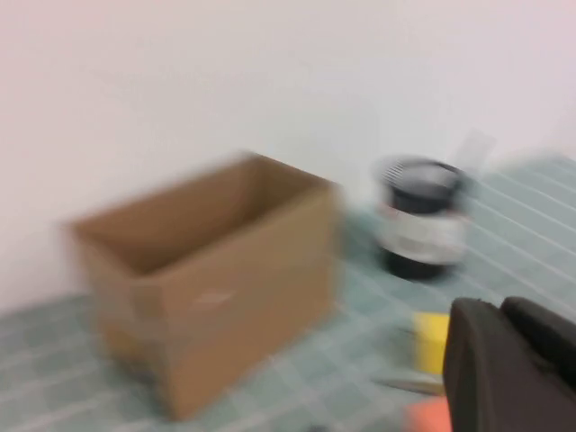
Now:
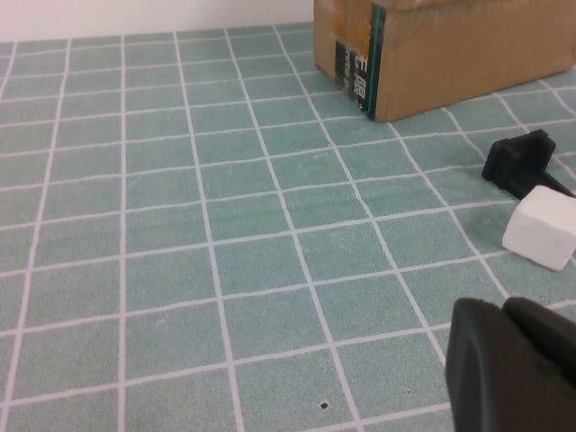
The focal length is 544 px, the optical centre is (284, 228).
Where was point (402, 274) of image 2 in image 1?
out of view
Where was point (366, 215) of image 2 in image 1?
out of view
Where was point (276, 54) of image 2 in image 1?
[73, 344]
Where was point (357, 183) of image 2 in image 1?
out of view
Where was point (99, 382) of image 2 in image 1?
out of view
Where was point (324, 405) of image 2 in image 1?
out of view
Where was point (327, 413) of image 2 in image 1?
out of view
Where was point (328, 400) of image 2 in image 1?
out of view
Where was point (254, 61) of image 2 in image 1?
[49, 360]
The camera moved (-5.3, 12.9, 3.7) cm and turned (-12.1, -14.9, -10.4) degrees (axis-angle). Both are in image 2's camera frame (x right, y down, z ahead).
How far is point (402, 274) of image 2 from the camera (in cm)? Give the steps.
Same point in image 1: out of view, so can't triangulate
Depth by eye ≈ 29.4 cm
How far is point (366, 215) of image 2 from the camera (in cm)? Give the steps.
Same point in image 1: out of view, so can't triangulate
Depth by eye ≈ 33.0 cm
